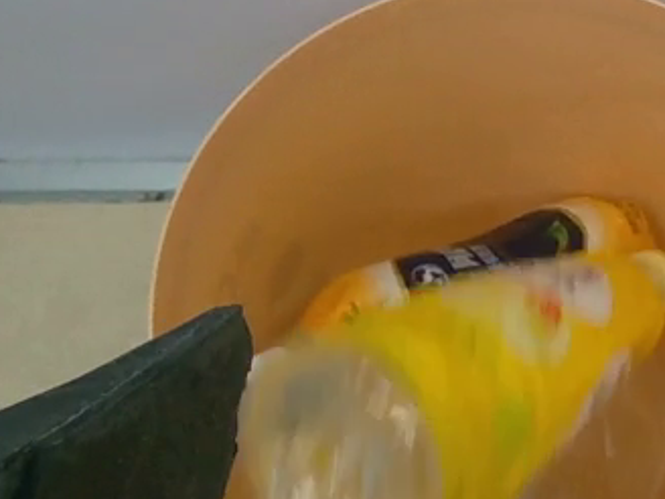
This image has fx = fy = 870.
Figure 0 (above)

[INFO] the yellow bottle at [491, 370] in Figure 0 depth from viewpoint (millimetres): 293
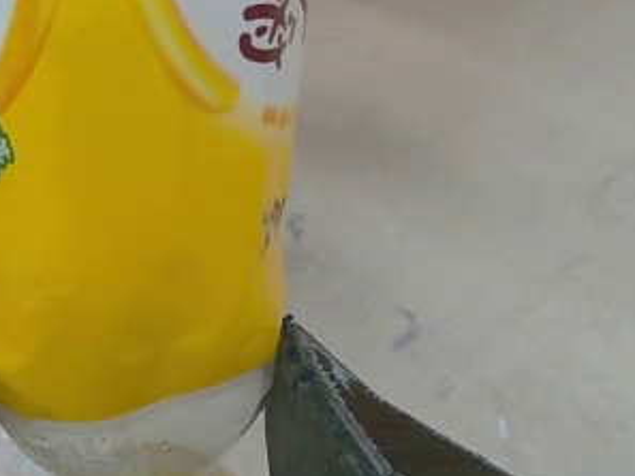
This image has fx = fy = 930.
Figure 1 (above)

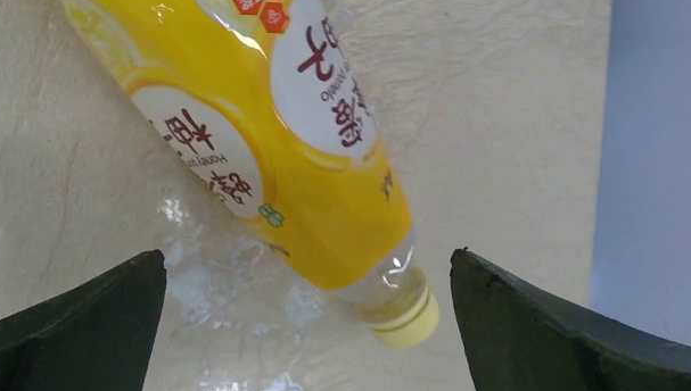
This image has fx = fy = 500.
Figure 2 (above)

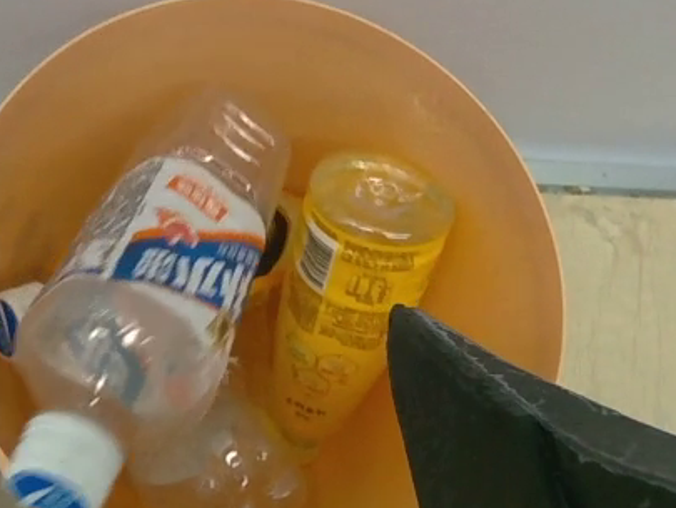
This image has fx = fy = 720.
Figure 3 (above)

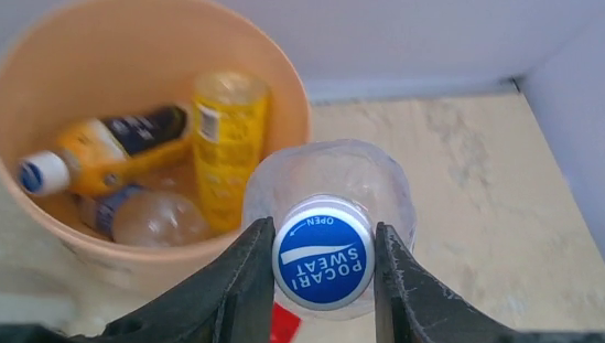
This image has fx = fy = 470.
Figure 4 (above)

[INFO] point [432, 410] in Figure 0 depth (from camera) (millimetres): 269
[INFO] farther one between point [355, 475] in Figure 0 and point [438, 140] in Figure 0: point [438, 140] in Figure 0
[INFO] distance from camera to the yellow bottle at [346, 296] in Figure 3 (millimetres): 339
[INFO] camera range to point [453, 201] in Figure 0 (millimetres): 418
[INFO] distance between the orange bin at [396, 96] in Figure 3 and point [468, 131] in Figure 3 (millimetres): 36
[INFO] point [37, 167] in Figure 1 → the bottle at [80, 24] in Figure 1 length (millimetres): 18
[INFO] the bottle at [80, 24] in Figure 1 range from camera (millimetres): 96
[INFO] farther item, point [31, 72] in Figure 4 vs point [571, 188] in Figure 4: point [571, 188] in Figure 4
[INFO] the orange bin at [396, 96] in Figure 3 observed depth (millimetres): 330
